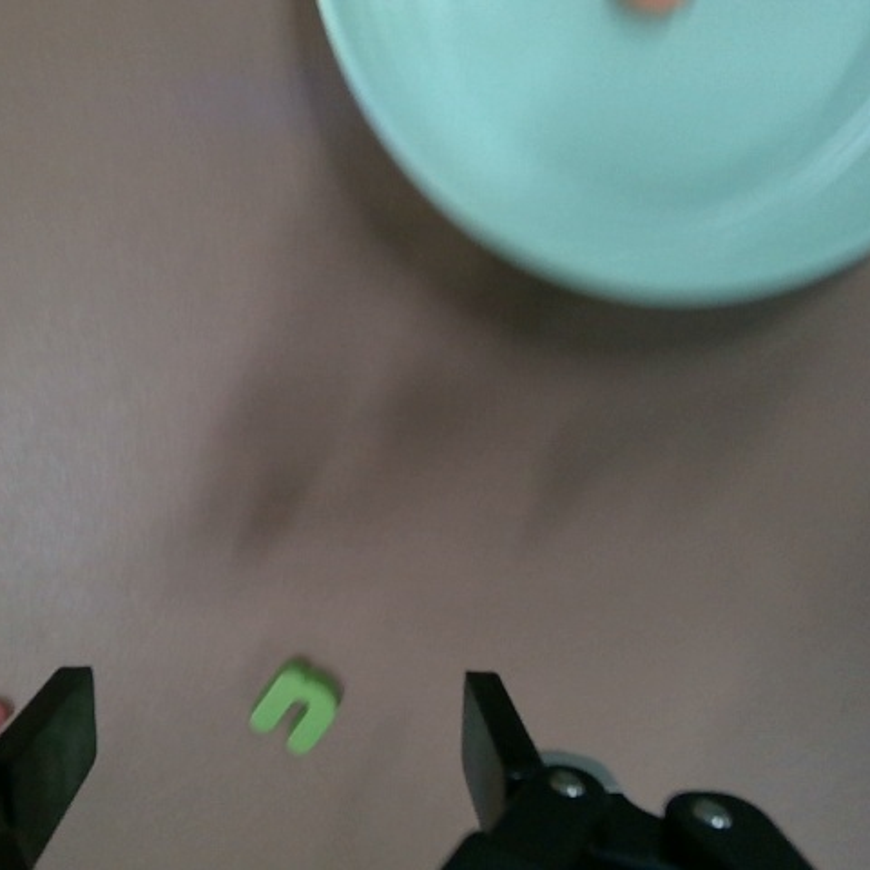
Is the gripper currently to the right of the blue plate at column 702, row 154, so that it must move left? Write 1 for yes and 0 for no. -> 0
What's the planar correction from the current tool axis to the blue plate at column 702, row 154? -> 11.6 centimeters right / 13.5 centimeters up
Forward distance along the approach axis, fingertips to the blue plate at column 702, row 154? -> 4.6 centimeters
